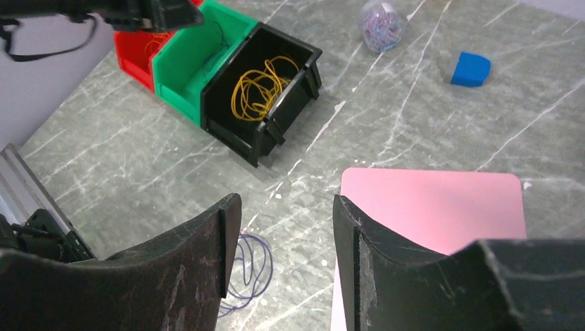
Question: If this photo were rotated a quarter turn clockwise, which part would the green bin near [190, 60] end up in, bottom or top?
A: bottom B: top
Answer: B

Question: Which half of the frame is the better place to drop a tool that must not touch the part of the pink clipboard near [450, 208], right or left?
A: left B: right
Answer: A

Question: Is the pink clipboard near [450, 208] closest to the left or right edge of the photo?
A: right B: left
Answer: A

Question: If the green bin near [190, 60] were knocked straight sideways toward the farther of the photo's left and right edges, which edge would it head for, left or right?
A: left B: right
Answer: B

